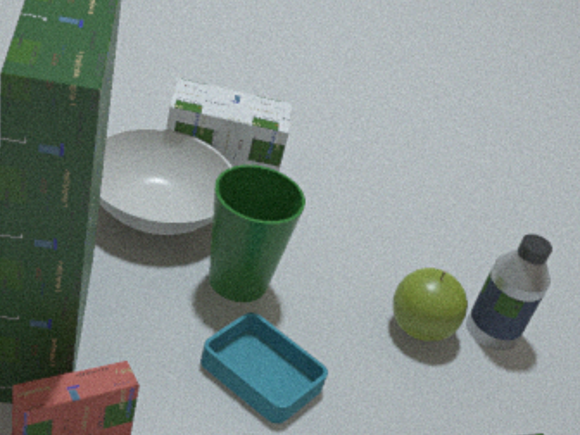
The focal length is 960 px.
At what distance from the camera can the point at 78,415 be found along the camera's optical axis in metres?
0.708

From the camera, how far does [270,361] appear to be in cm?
86.3

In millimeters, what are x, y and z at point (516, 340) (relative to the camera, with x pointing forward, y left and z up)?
(950, -228, -124)

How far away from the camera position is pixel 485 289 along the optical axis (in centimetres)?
93.0

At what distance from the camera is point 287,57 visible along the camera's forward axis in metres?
1.303

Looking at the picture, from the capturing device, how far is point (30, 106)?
0.595 meters

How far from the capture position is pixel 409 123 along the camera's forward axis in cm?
124.6

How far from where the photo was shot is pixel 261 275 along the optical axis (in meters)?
0.896

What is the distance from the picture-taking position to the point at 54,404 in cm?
68.8

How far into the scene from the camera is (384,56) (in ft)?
4.491
